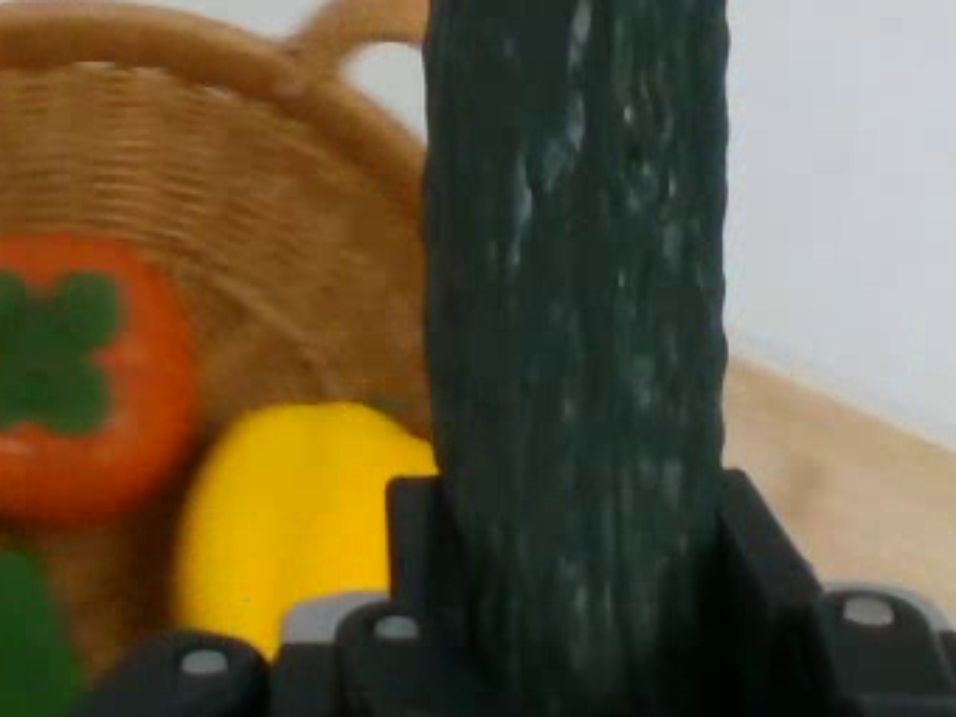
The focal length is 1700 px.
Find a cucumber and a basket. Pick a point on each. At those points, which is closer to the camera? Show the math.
Cucumber: pixel (575, 153), depth ≈ 16.6 cm
Basket: pixel (209, 122), depth ≈ 52.8 cm
Comparison: 16.6 < 52.8
Answer: cucumber
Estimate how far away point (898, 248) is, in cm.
59.3
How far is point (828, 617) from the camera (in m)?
0.146
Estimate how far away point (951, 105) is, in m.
0.620
